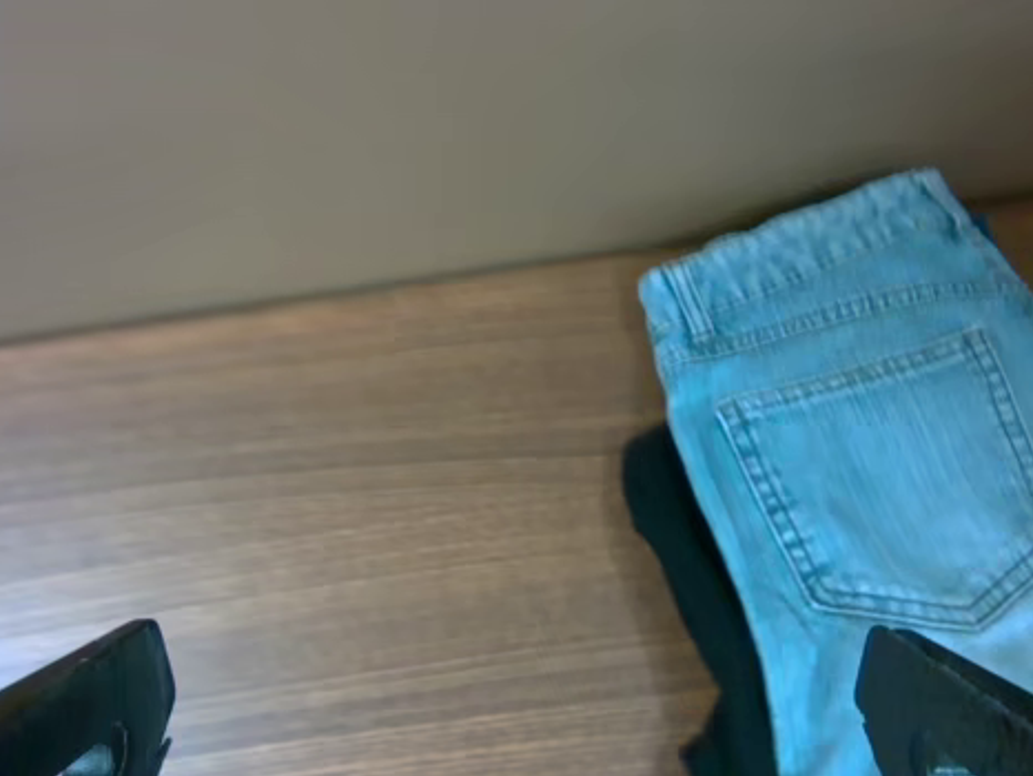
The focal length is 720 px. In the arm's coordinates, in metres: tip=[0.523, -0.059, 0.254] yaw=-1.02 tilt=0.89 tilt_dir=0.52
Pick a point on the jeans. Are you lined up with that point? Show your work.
Jeans: pixel (932, 491)
Going straight down, the gripper lands at: (509, 727)
Error right in the image ≈ 0.188 m
Error up in the image ≈ 0.097 m
Image right, in the arm's axes = (cos(yaw), sin(yaw)) = (cos(-1.02), sin(-1.02)) = (0.523, -0.852)
Image up, in the arm's axes = (-sin(yaw), cos(yaw)) = (0.852, 0.523)
Move = error right × image right + error up × image up = 0.188 × (0.523, -0.852) + 0.097 × (0.852, 0.523) = (0.181, -0.109) m
Goal = tip + move = (0.523, -0.059) + (0.181, -0.109) = (0.704, -0.168) m
Distance to move = √(0.181² + (-0.109)²) = 0.211 m
Lined up (within 0.02 m)? 0.211 ≥ 0.02, so no
